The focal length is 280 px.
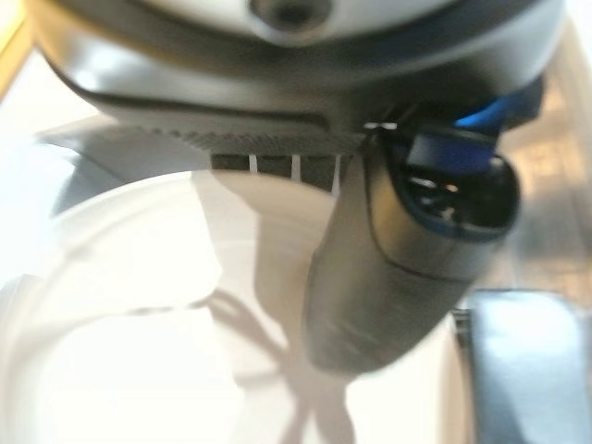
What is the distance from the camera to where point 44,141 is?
0.270 m

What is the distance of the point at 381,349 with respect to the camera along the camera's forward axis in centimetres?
7.8

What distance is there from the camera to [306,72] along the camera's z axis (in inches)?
1.78

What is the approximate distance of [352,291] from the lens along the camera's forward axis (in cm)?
7.0

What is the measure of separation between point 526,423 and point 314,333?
0.079 meters

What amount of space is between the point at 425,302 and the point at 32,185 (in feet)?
1.128

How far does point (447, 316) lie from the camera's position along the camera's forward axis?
2.60 inches

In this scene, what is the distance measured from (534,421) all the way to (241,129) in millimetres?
131

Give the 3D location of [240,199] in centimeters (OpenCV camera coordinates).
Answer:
(-3.1, -1.6, 13.1)

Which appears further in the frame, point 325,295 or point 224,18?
point 325,295

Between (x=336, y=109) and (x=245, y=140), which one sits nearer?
(x=336, y=109)

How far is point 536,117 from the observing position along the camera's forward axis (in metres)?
0.054

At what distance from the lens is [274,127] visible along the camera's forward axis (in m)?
0.064

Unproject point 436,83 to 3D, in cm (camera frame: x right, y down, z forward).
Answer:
(2.1, -2.4, 4.6)

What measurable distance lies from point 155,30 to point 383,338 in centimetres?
7.8

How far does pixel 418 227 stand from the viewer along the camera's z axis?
0.049 m

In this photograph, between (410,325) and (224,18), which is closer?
(224,18)

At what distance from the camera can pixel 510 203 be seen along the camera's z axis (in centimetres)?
5.1

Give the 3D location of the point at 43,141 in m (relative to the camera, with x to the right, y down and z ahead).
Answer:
(-0.253, -0.087, 0.269)

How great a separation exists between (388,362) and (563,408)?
0.065 metres

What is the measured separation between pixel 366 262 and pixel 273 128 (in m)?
0.037
